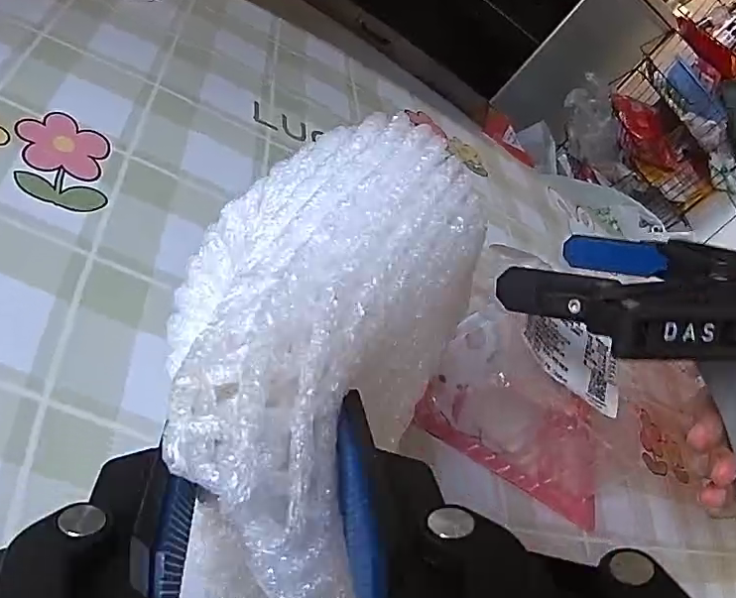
Is the camera more than 0.6m away from point x=726, y=217?
a: Yes
b: No
a
Is the camera more than 0.9m away from point x=689, y=132?
a: Yes
b: No
a
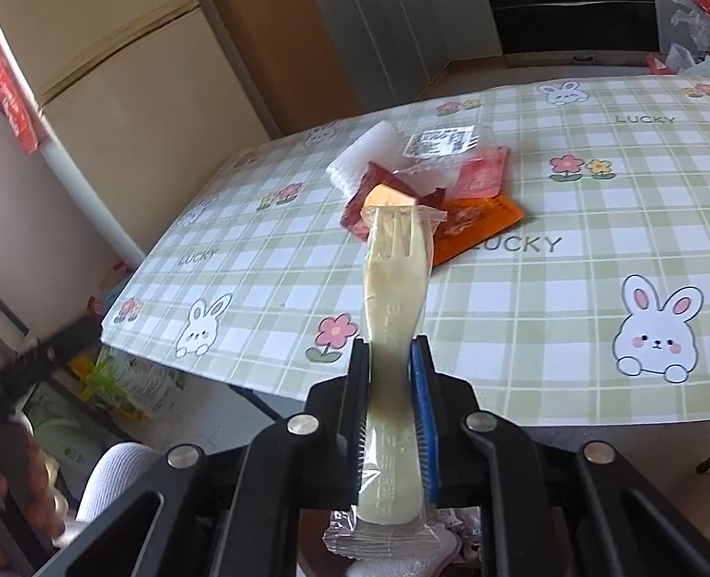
Is the camera more than 0.45m away from point x=147, y=420?
a: No
b: Yes
b
Is the camera more than 0.61m away from point x=265, y=129?
a: No
b: Yes
b
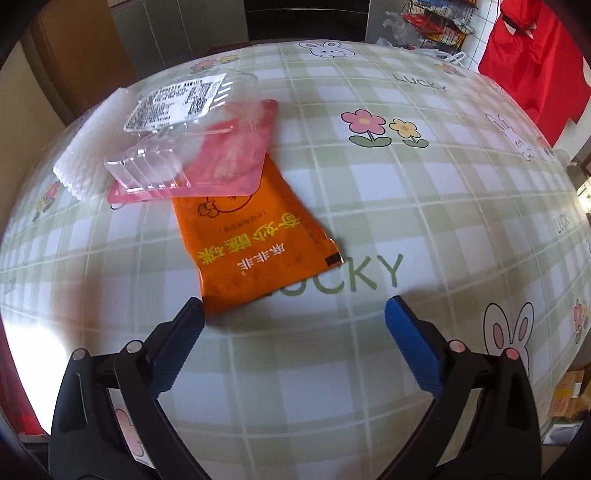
Is the camera more than 0.18m away from point x=242, y=376?
a: No
b: Yes
a
Is the camera more than 0.3m away from point x=165, y=271?
a: No
b: Yes
a
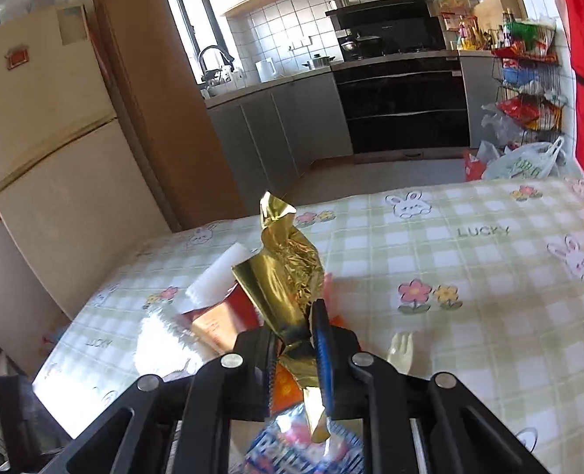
Is the camera more than 1m away from point x=428, y=148?
a: No
b: Yes
b
Is the camera more than 0.5m away from point x=150, y=330?
a: Yes
b: No
b
